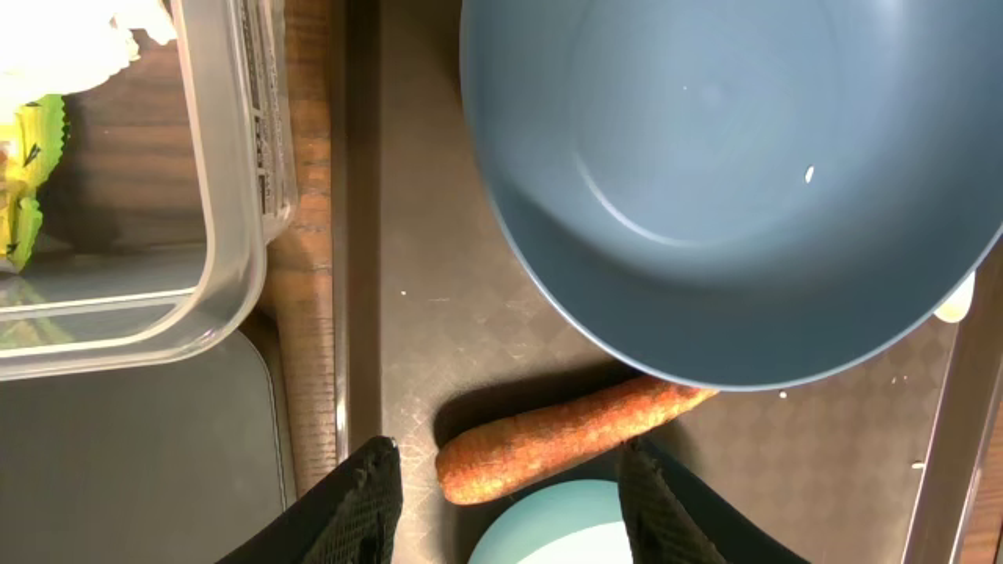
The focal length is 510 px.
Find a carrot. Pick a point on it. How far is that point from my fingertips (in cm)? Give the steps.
Where the fingertips would meet: pixel (500, 463), depth ≈ 9.5 cm
Carrot: pixel (513, 451), depth ≈ 18.4 cm
Ahead = object depth − fingertip depth = 18.4 − 9.5 = 8.9 cm
Right of the fingertips ≈ 0.4 cm
Down from the fingertips ≈ 2.7 cm
Total distance = √(ahead² + right² + down²) = √(8.9² + 0.4² + 2.7²) = 9.3 cm
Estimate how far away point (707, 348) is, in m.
0.178
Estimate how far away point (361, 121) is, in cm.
17.7
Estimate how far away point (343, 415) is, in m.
0.196
